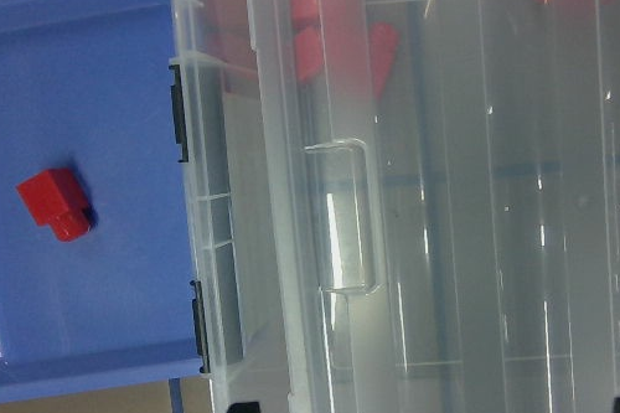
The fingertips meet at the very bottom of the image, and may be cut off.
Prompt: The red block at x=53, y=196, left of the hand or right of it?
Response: left

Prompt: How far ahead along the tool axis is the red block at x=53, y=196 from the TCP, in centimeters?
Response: The red block at x=53, y=196 is 30.3 cm ahead.

